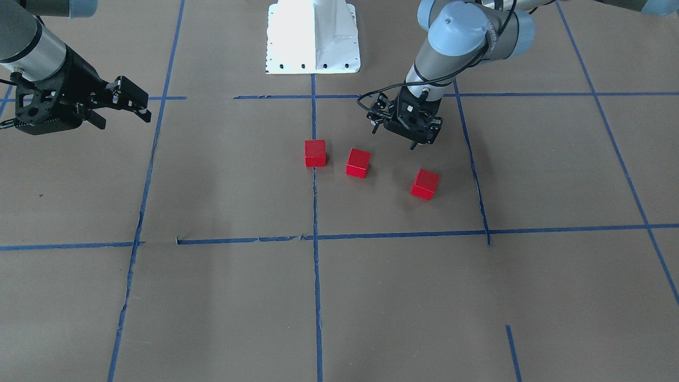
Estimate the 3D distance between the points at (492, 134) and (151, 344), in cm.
93.5
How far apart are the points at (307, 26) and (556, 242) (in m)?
0.81
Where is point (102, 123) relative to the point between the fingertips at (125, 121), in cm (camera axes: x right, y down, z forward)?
-4.3, 0.5, 0.0
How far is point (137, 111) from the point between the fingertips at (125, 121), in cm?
6.8
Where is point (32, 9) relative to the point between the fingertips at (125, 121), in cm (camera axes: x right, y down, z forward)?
-5.4, -13.5, -14.0
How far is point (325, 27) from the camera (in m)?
0.98
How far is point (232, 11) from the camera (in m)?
1.12
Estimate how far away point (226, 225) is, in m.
0.84
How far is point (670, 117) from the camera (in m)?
1.02
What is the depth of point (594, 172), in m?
0.94
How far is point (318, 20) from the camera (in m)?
0.94
